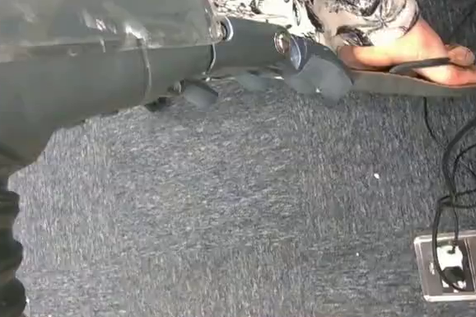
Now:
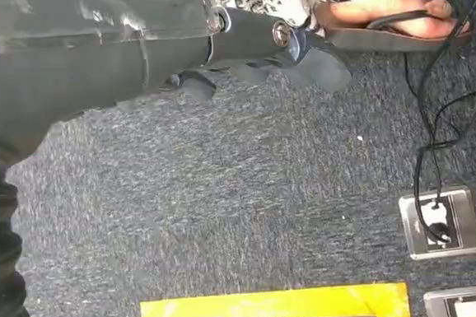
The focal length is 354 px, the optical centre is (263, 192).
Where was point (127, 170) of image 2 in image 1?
[143, 192]
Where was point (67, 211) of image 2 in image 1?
[82, 229]
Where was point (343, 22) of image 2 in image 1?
[365, 65]
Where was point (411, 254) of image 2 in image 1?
[425, 296]
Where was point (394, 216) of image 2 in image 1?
[408, 256]
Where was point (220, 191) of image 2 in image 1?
[234, 220]
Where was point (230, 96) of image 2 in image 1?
[248, 126]
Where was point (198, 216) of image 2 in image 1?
[211, 243]
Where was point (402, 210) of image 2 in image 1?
[417, 250]
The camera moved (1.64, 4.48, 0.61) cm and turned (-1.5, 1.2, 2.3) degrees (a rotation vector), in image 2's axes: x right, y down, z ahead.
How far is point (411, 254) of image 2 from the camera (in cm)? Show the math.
Match in image 1: (425, 296)
Lens distortion: small
Corrected for the turn = (425, 296) rotated by (1.5, -1.2, -2.3) degrees = (419, 279)
Parallax in y = 279 - 254 = 25 px
Pixels from centre = 279 - 192 = 87 px
Depth = (focal length * move down - pixels from centre * move ahead) / parallax = (354 * 4.48 - 87 * 0.61) / 25 = (1585.92 - 53.07) / 25 = 1532.85 / 25 = 61.3 cm
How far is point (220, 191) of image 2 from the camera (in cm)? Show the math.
Match in image 1: (234, 220)
Lens distortion: small
Corrected for the turn = (234, 220) rotated by (1.5, -1.2, -2.3) degrees = (228, 212)
Parallax in y = 212 - 191 = 21 px
Pixels from centre = 212 - 192 = 20 px
Depth = (focal length * move down - pixels from centre * move ahead) / parallax = (354 * 4.48 - 20 * 0.61) / 21 = (1585.92 - 12.2) / 21 = 1573.72 / 21 = 74.9 cm
